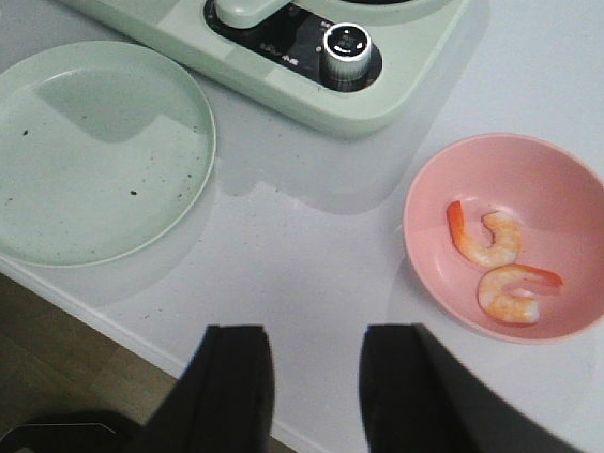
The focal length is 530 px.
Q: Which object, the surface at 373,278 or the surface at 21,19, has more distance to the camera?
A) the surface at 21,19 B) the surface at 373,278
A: A
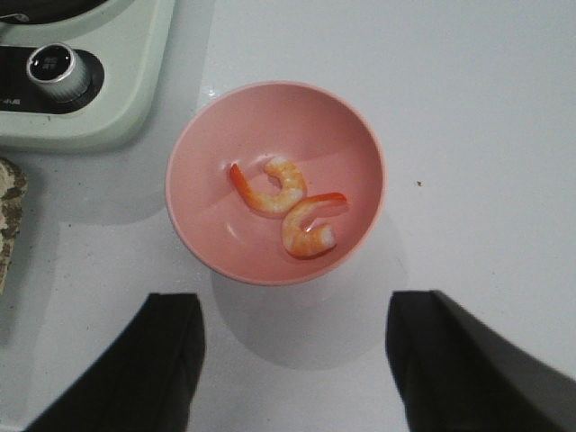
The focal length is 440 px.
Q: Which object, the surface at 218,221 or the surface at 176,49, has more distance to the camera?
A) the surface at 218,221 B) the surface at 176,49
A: B
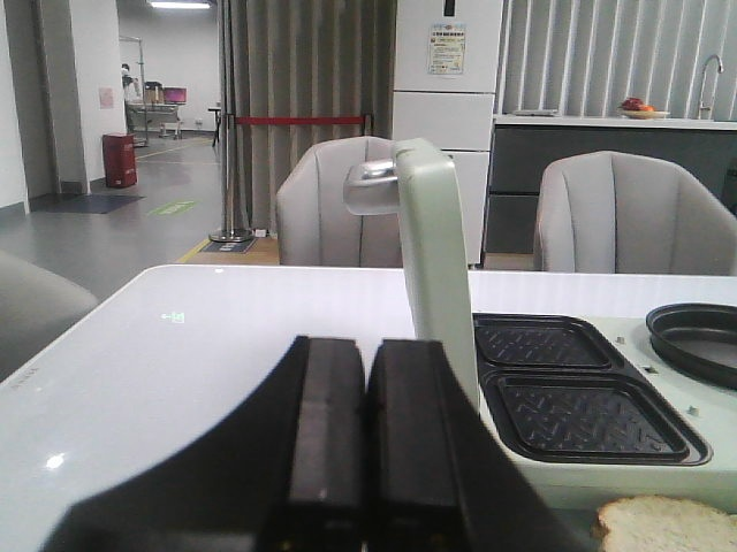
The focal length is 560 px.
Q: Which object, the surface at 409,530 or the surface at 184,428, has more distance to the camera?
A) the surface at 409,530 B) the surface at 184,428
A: B
